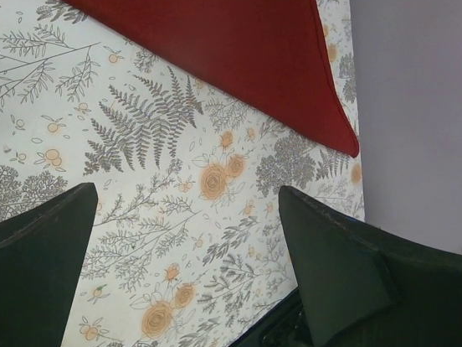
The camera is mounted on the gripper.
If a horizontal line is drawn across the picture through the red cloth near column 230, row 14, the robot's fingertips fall below it.
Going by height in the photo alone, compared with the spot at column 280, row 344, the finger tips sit higher.
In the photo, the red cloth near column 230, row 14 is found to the right of the gripper.
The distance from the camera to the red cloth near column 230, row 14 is 401 mm.
